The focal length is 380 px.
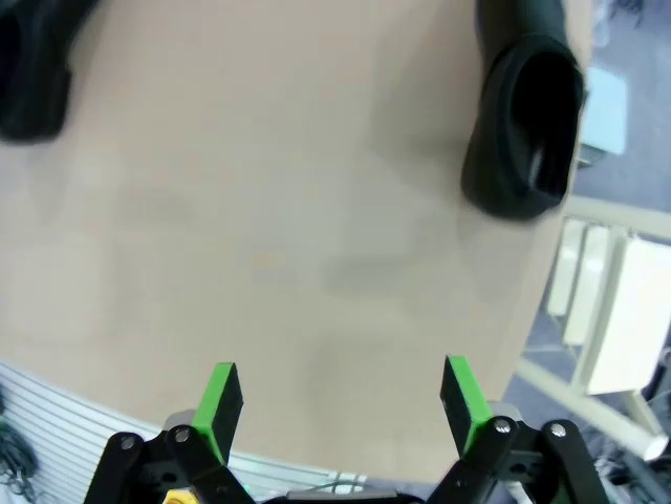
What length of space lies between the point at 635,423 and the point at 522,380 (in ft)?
2.659

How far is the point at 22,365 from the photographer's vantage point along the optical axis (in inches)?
14.18

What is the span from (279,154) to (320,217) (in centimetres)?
6.3

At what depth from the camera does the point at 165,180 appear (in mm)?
310

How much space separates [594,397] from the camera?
134.8 cm

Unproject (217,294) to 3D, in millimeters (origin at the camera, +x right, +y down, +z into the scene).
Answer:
(-106, 31, 332)

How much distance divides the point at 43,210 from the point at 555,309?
1284 mm

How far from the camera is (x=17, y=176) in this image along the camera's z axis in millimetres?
307

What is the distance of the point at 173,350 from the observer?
13.62 inches

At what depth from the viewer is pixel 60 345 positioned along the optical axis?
13.79 inches

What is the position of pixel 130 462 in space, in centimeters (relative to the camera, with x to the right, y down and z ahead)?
(-5.5, 5.4, 8.2)

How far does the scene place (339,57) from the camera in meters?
0.285

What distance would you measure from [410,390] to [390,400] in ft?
0.073

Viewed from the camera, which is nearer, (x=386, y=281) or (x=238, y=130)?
(x=238, y=130)

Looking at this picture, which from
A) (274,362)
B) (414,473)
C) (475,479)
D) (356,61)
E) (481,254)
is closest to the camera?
(475,479)

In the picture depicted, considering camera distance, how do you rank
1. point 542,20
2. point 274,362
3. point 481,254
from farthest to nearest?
point 274,362
point 481,254
point 542,20

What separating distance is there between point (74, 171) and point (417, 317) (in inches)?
14.18

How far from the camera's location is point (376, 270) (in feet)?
1.067

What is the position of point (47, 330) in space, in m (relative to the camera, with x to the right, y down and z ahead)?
(-0.333, 0.081, 0.346)

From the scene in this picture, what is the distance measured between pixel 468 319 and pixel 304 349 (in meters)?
0.153

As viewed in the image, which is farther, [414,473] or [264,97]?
[414,473]

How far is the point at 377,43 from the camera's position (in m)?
0.282
